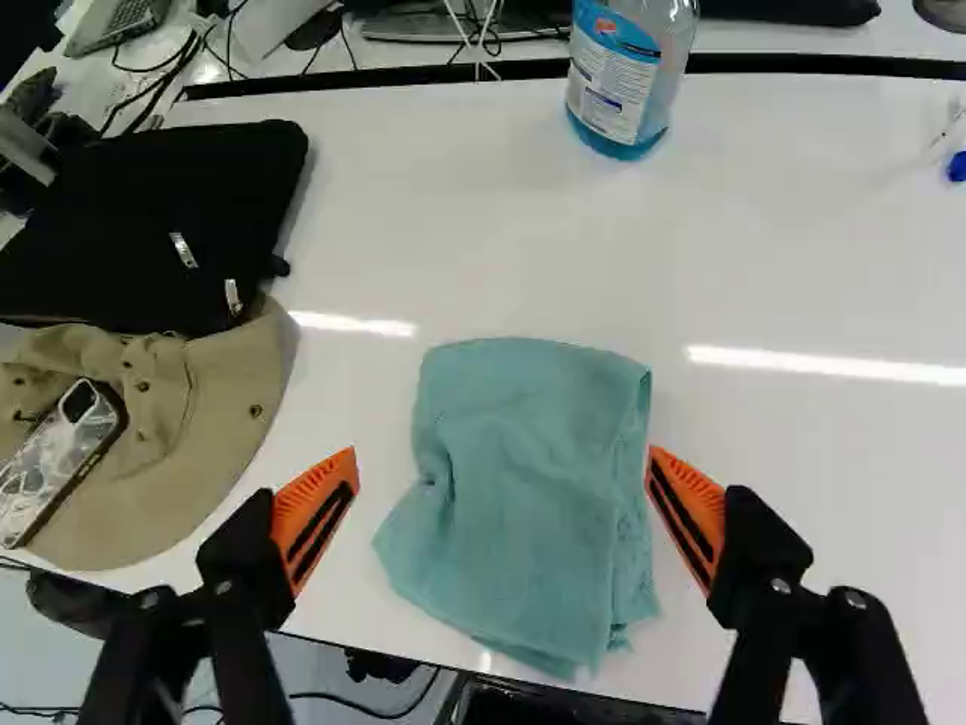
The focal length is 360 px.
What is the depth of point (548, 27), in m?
0.433
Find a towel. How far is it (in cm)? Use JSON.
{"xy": [529, 500], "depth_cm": 23.7}
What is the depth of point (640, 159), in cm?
37.3
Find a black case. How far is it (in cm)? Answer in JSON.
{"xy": [168, 227], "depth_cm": 34.0}
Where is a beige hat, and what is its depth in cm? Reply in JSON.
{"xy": [183, 431], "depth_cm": 32.0}
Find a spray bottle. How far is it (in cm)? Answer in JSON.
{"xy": [627, 77], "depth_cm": 30.7}
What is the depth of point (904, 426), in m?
0.264
